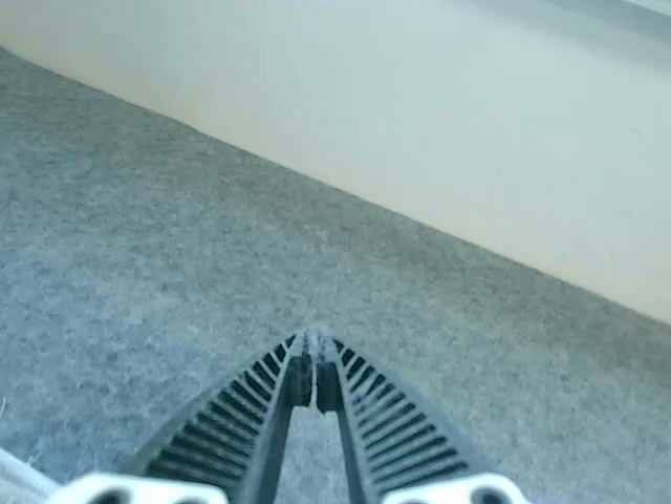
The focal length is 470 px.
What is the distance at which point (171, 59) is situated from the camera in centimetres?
51.6

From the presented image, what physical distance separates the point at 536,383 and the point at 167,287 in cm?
28.0

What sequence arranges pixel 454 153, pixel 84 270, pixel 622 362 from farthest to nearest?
pixel 454 153 → pixel 622 362 → pixel 84 270

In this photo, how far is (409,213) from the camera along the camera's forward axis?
528mm

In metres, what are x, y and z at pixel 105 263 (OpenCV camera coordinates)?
(-0.174, 0.007, 0.341)

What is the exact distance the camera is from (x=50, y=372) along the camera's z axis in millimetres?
267

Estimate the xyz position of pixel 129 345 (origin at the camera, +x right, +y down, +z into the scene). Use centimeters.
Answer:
(-13.6, 5.8, 29.6)

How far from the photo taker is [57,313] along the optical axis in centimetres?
29.8

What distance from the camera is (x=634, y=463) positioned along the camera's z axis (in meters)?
0.32

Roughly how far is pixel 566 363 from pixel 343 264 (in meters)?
0.20

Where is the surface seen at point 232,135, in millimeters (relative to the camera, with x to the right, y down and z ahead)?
(-133, -134, 542)

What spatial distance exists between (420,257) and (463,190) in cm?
10.1

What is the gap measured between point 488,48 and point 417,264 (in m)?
0.20

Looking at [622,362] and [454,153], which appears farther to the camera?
[454,153]

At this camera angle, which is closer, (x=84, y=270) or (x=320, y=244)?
(x=84, y=270)

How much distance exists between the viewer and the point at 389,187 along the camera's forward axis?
0.52m

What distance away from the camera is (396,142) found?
49.3 centimetres

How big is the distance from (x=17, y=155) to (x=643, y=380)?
0.57m

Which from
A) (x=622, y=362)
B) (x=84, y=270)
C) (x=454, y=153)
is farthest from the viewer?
(x=454, y=153)

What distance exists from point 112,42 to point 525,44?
435 millimetres

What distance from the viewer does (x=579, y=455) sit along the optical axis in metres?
0.31

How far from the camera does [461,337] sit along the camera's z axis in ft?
1.22

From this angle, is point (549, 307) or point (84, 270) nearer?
point (84, 270)
